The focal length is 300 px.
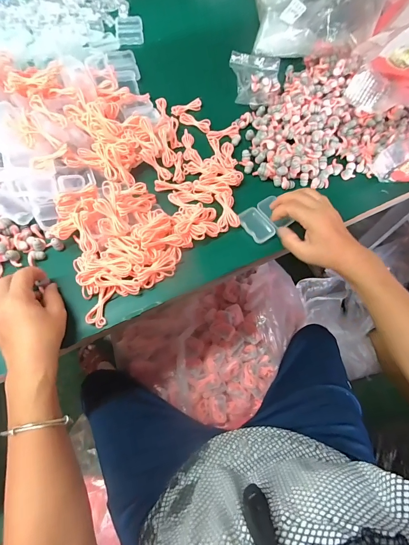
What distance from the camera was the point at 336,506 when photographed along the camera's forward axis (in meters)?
0.262

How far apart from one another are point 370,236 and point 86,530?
2.722ft

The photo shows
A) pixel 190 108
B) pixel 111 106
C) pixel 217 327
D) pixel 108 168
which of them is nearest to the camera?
pixel 108 168

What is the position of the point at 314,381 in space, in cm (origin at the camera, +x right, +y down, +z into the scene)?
(21.3, 21.1, 57.7)

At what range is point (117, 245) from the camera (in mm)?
397

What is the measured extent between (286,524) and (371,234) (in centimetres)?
72.7

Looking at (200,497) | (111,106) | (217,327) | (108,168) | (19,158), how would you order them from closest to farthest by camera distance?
(200,497)
(19,158)
(108,168)
(111,106)
(217,327)

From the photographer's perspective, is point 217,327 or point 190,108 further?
point 217,327

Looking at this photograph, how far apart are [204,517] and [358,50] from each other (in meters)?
0.704

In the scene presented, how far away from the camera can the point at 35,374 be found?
0.305 metres

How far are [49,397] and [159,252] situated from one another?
20.6cm

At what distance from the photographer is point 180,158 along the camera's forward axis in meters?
0.486

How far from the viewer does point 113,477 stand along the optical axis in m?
0.491

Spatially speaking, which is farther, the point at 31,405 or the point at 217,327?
the point at 217,327

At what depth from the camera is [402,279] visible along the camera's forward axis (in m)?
0.925

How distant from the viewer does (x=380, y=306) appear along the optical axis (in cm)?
37.4

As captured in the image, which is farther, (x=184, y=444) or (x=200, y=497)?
(x=184, y=444)

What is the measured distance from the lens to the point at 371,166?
48.7 cm

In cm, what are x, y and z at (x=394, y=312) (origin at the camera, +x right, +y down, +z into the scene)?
(23.2, 4.8, 36.6)

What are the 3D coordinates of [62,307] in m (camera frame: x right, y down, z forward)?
(-0.168, 0.042, 0.354)

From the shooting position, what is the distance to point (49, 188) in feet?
1.324

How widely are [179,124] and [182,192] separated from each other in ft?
0.512

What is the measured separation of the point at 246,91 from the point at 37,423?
59.5 cm
